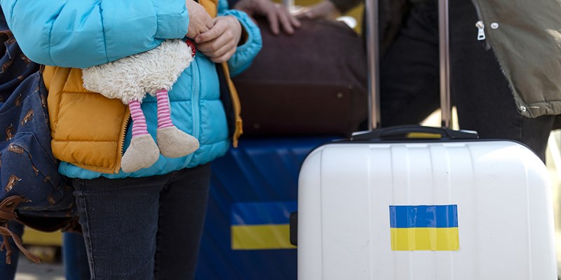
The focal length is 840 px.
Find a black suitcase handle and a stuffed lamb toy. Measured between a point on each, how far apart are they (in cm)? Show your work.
Black suitcase handle: at (415, 129), depth: about 146.2 cm
Stuffed lamb toy: at (132, 95), depth: about 124.3 cm
Gap in the image plane: about 45.4 cm
Depth gap = 146.2 - 124.3 = 21.9 cm
Total distance = sqrt(gap in the image plane^2 + depth gap^2) = sqrt(45.4^2 + 21.9^2) = 50.4 cm
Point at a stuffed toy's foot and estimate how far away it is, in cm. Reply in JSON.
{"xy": [175, 142], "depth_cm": 126.5}
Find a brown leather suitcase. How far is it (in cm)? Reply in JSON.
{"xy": [305, 82], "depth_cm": 177.7}
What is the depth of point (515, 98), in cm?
146.8
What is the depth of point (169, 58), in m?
1.272
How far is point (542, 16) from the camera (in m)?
1.468
